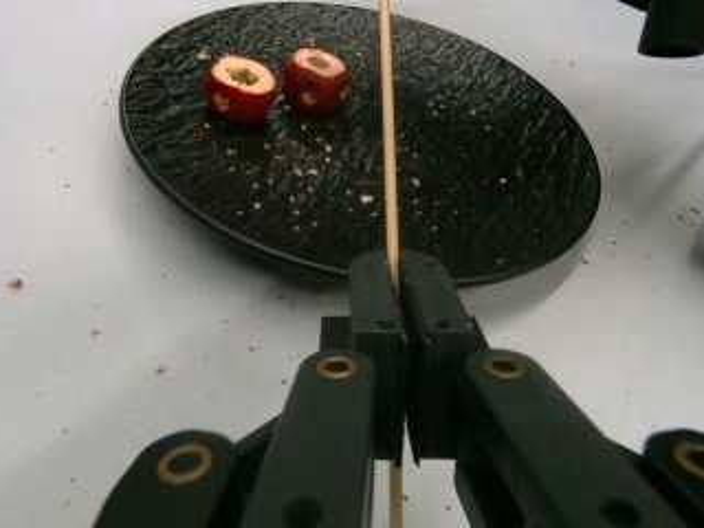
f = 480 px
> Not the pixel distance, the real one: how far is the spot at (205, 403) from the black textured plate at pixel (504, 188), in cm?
The distance is about 15.0 centimetres.
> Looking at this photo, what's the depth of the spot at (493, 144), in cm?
I'd estimate 23.4 centimetres.
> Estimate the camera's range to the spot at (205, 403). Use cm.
It's about 13.5 centimetres away.
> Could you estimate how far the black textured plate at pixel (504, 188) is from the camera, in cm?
20.9 centimetres or so.
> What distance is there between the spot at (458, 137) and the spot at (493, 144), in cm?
approx 1.7 centimetres
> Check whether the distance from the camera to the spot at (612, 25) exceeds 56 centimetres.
Nope.
